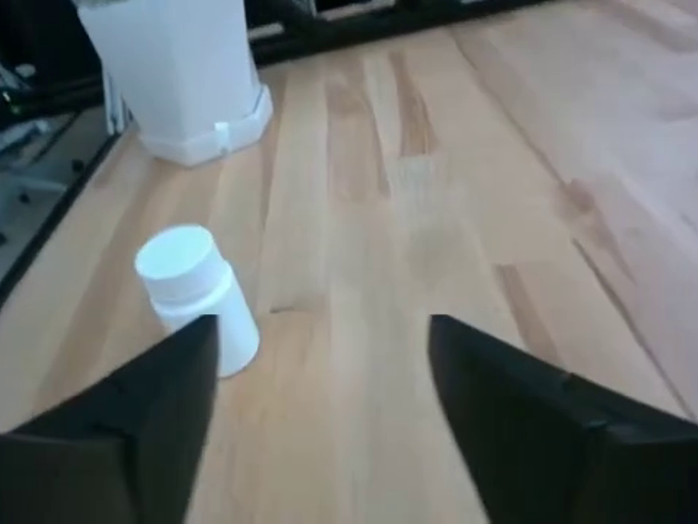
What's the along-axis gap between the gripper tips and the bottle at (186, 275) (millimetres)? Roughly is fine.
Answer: 85 mm
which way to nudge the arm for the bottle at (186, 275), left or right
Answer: Left
